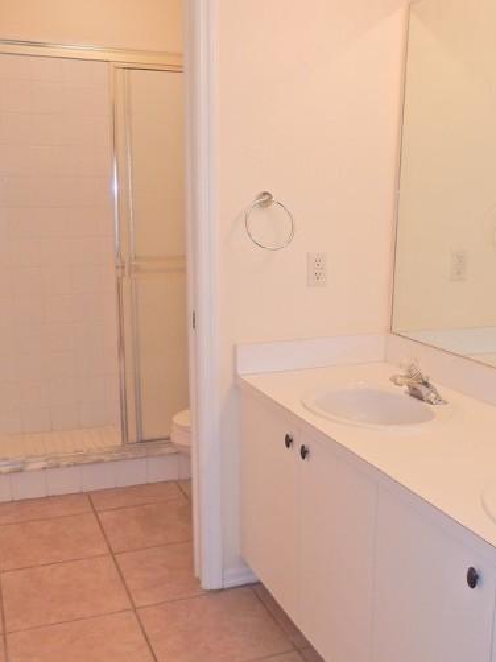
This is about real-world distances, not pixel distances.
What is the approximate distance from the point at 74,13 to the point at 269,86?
1.74m

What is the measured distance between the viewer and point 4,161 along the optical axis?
148 inches

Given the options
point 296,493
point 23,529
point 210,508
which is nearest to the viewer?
point 296,493

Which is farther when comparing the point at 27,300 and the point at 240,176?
the point at 27,300

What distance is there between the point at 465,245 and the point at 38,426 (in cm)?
264

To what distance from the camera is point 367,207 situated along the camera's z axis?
8.41ft

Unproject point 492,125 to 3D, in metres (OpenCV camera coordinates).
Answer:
(0.73, -0.61, 2.18)

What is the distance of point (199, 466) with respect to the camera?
2.52 m

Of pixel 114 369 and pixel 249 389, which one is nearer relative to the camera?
pixel 249 389

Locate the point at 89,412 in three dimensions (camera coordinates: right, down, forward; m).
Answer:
(-0.90, 0.46, 4.08)

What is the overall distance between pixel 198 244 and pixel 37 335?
189 cm

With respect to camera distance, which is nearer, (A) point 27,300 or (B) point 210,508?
(B) point 210,508

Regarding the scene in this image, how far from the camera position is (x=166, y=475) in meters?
3.66

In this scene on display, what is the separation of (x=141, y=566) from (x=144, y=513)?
496 millimetres

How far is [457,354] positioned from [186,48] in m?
1.28

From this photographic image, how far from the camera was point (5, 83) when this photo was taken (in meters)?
3.69

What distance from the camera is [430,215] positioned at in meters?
2.46

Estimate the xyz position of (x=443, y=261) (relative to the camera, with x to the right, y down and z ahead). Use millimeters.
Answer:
(659, -231, 2419)

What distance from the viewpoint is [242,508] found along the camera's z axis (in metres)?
2.56

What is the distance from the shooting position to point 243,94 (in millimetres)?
2326

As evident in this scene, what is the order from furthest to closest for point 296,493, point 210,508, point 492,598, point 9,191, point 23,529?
point 9,191 → point 23,529 → point 210,508 → point 296,493 → point 492,598

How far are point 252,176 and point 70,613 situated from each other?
161cm

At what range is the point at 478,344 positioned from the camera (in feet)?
7.27
